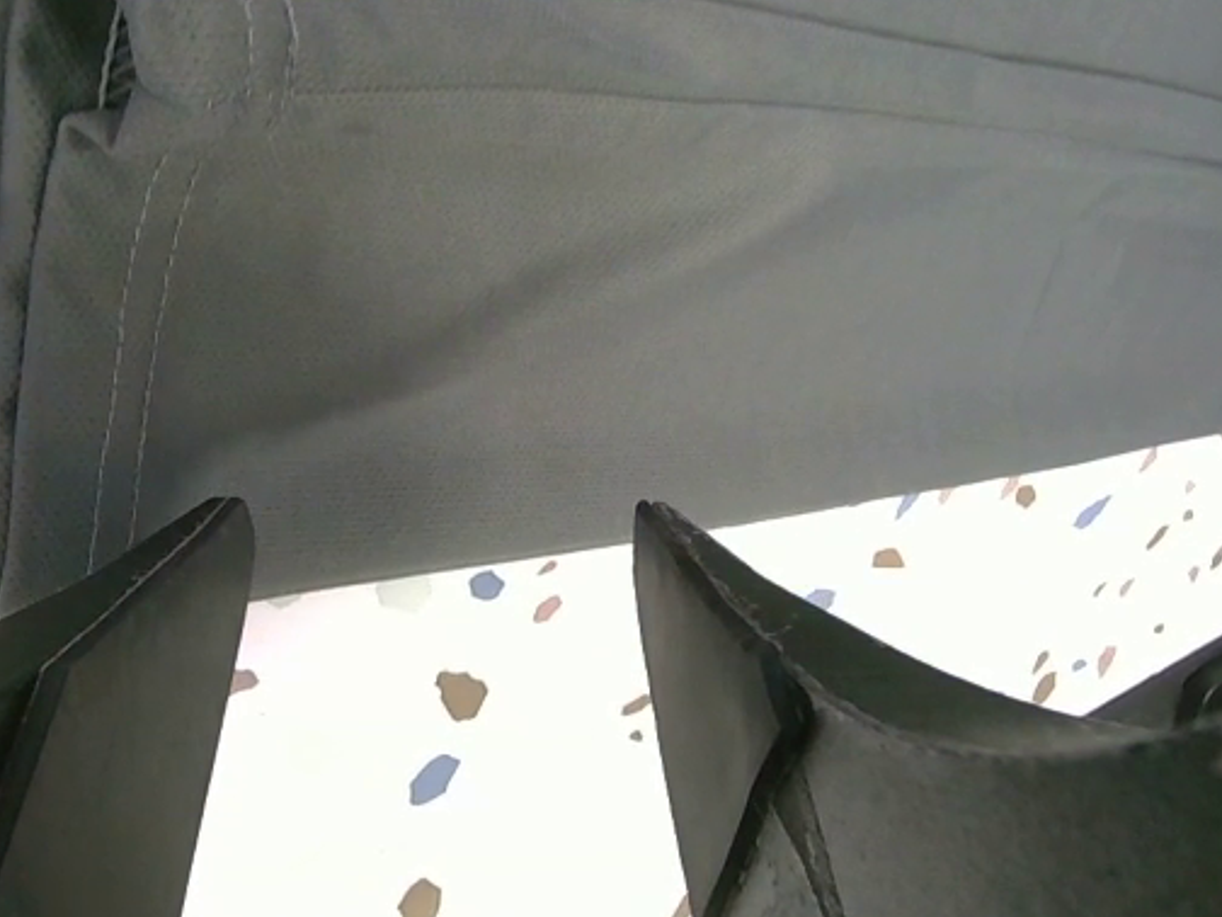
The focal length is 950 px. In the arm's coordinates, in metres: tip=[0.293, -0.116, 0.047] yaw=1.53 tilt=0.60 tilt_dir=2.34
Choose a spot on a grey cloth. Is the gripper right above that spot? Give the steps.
Grey cloth: at (423, 134)
Going straight down, the gripper lands at: (366, 420)
Error right in the picture ≈ 0.013 m
Error up in the picture ≈ 0.053 m
Picture right, in the arm's axes = (cos(yaw), sin(yaw)) = (cos(1.53), sin(1.53)) = (0.041, 0.999)
Picture up, in the arm's axes = (-sin(yaw), cos(yaw)) = (-0.999, 0.041)
Move = error right × picture right + error up × picture up = 0.013 × (0.041, 0.999) + 0.053 × (-0.999, 0.041) = (-0.052, 0.015) m
New position = tip + move = (0.293, -0.116) + (-0.052, 0.015) = (0.241, -0.101) m
Distance to move = √((-0.052)² + 0.015²) = 0.054 m
Lined up (within 0.02 m)? 0.054 ≥ 0.02, so no
